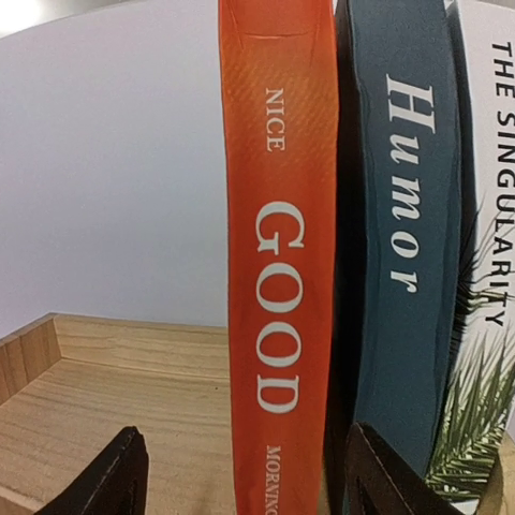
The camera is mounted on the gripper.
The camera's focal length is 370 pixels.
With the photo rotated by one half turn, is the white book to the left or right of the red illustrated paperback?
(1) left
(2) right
(1) left

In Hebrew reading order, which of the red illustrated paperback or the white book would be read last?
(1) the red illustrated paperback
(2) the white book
(1) the red illustrated paperback

